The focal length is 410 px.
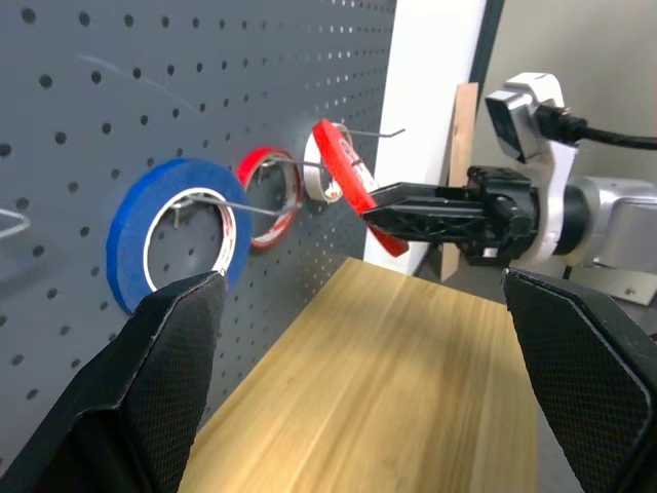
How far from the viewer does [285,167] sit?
0.36 meters

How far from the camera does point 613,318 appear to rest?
68 millimetres

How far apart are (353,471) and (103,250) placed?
27.0cm

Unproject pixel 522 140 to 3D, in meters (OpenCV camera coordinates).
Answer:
(0.121, -0.066, 0.249)

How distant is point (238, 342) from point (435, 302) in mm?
291

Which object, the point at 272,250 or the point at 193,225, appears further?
the point at 272,250

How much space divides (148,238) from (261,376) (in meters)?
0.24

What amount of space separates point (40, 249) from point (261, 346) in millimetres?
276

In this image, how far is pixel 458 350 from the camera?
47.8 cm

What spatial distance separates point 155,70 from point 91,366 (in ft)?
0.65

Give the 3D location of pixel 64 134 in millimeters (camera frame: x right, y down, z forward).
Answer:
(-119, -51, 181)

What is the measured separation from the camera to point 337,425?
37.9 cm

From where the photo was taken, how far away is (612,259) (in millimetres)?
274

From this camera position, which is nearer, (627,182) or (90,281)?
(90,281)

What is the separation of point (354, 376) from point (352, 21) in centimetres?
36.9

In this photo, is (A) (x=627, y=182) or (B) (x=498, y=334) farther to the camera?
(B) (x=498, y=334)

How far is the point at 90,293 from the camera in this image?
0.713ft

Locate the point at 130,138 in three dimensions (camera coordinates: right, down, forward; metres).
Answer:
(-0.104, -0.058, 0.213)

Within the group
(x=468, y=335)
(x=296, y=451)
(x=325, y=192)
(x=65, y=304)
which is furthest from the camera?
(x=468, y=335)

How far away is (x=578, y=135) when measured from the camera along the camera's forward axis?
0.734 ft

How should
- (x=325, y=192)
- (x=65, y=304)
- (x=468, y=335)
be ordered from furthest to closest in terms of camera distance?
(x=468, y=335), (x=325, y=192), (x=65, y=304)

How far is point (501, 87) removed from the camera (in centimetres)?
25.2

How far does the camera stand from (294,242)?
0.44m
